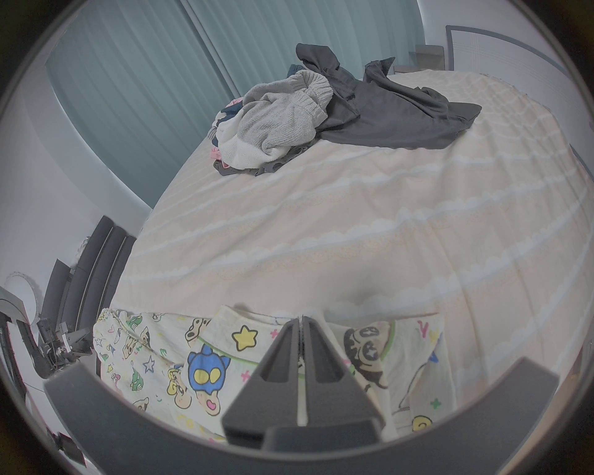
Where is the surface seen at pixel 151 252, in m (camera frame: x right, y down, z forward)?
(-0.349, 0.036, 0.303)

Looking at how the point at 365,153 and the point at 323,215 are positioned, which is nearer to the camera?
the point at 323,215

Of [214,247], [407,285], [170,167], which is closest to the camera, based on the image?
[407,285]

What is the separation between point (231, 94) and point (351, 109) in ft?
4.171

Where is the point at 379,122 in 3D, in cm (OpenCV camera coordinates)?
(14.5, -20.2, 22.5)

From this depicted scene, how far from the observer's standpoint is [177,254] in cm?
25.2

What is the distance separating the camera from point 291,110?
24.3 centimetres

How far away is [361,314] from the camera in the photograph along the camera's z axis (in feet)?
0.387

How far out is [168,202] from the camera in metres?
0.442

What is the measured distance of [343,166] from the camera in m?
0.228

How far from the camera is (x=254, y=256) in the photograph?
18.6 centimetres

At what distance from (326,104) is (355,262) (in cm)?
29.8

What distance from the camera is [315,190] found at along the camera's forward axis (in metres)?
0.215

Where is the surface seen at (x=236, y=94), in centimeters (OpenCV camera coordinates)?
(-46.1, -109.5, 93.1)

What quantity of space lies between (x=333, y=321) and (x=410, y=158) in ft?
0.816

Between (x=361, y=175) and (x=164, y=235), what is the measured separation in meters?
0.432

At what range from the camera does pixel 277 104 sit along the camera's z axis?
26.8 centimetres

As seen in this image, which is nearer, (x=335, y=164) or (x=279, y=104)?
(x=335, y=164)

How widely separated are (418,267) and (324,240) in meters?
0.095

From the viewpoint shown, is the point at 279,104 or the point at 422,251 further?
the point at 279,104

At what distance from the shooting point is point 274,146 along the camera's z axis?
0.255 metres

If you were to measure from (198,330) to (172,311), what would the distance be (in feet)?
0.247

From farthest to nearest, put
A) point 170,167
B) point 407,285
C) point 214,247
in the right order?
1. point 170,167
2. point 214,247
3. point 407,285
